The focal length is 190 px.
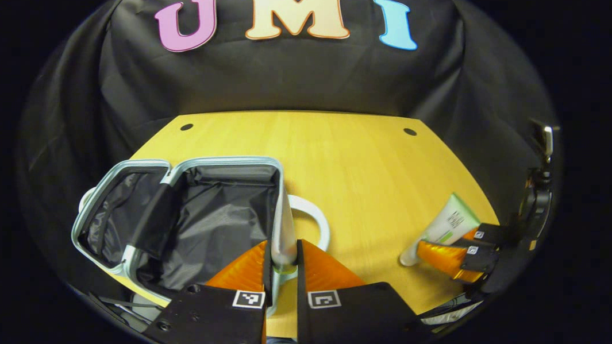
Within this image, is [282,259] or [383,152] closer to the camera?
[282,259]

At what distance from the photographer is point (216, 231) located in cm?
24.8

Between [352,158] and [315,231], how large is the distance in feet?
0.757

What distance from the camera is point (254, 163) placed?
0.309m

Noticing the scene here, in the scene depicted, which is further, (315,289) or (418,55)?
(418,55)

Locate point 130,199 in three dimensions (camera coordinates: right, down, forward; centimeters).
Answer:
(-37.2, 7.3, 25.4)

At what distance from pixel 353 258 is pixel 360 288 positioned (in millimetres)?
204

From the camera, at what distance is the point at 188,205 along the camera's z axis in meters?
0.272

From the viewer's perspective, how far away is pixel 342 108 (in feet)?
2.052

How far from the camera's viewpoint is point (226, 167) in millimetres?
310

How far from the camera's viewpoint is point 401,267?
22.9 centimetres

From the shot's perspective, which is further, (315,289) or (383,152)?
(383,152)

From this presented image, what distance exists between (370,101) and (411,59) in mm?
259

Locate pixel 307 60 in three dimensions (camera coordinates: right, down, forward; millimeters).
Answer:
(16, -400, 485)

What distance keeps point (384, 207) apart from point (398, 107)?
51.1cm

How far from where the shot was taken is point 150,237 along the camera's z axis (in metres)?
0.182

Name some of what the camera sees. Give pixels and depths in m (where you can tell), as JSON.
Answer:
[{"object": "suitcase", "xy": [178, 213], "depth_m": 0.256}, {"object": "wooden desk", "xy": [368, 185], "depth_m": 0.366}, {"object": "pale tube", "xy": [283, 224]}]

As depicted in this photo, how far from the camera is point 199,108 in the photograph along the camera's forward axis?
0.616 meters
